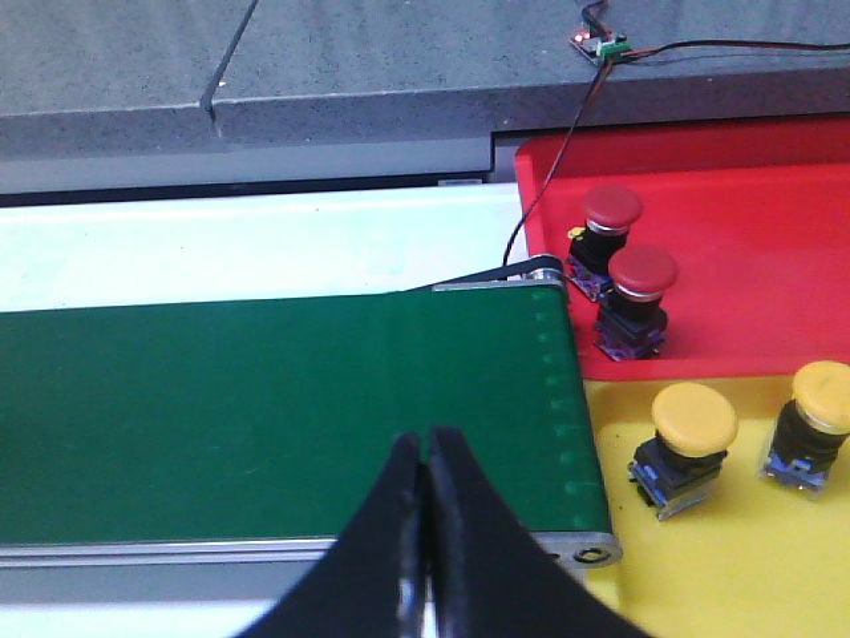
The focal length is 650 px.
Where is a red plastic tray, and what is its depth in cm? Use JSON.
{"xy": [745, 198], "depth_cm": 51.4}
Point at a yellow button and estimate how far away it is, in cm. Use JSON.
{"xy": [695, 419], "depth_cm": 30.1}
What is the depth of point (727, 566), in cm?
32.5
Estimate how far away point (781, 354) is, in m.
0.41
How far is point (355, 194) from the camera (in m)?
0.57
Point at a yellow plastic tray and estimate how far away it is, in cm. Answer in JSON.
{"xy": [753, 561], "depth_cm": 32.6}
